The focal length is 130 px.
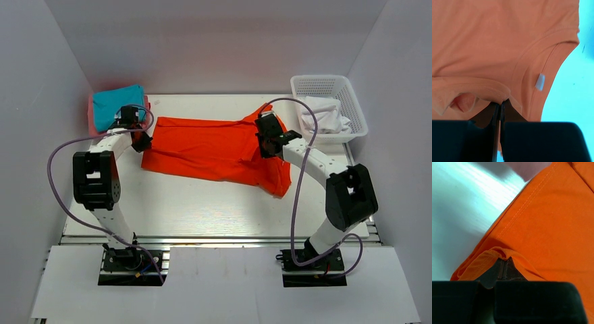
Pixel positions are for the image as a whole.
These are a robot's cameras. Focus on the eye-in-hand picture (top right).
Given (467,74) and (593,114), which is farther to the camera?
(593,114)

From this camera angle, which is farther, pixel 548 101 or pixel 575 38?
pixel 548 101

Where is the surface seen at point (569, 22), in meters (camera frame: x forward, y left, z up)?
(0.194, -0.081, 0.085)

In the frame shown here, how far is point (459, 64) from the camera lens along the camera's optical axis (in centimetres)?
18.2

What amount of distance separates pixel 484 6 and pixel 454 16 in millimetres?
43

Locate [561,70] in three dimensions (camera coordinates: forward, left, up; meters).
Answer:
(0.254, -0.091, 0.021)

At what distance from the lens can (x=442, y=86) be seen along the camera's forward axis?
17.6cm

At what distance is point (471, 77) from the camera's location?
0.183m

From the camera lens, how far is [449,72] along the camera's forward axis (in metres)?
0.182

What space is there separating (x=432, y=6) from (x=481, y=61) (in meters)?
0.099

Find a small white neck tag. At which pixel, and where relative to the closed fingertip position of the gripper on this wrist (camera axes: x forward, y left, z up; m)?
(540, 82), offset (0.054, -0.054, 0.017)

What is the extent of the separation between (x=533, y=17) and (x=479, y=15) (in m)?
0.077

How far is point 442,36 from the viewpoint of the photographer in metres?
0.180

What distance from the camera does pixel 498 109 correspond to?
0.331 ft

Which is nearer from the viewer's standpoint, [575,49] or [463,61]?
[463,61]

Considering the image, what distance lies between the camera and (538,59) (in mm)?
197

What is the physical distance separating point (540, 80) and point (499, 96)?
9.0cm

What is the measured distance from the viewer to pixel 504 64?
0.189 metres
